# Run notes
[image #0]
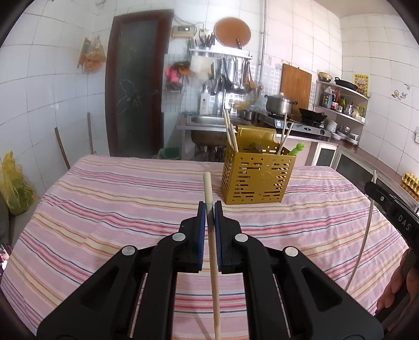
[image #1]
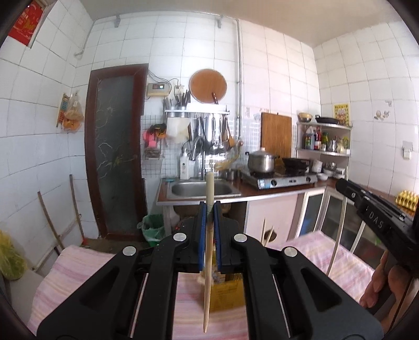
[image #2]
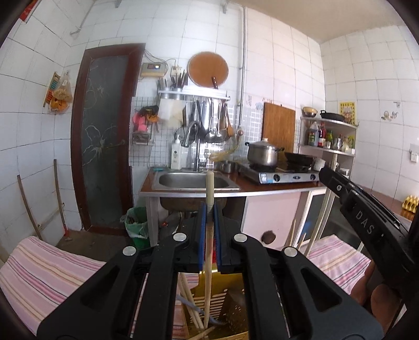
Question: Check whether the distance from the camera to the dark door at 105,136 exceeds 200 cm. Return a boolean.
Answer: False

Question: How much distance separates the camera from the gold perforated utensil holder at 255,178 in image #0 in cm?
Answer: Approx. 34.4 cm

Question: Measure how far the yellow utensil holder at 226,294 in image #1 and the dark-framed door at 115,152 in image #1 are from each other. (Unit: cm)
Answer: Approx. 153.4 cm

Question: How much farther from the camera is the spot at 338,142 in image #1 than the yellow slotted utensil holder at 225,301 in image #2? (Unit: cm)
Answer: 129.3 cm

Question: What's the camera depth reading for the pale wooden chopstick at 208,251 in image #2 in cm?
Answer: Approx. 11.1 cm

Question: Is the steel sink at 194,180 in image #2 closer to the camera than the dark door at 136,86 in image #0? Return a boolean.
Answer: True

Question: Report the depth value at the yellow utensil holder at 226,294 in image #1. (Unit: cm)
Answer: Approx. 26.1 cm

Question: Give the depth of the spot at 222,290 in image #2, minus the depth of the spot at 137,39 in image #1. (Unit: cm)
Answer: -101.9 cm

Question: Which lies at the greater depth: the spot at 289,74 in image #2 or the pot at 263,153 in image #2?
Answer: The spot at 289,74 in image #2

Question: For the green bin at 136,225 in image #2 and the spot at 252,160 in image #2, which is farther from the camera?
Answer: The spot at 252,160 in image #2

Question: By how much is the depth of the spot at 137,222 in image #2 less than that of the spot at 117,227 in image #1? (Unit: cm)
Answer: 30.1 cm

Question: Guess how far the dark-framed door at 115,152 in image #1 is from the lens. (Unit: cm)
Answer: Approx. 138.5 cm

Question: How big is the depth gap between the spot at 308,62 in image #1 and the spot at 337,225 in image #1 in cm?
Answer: Approx. 54.7 cm

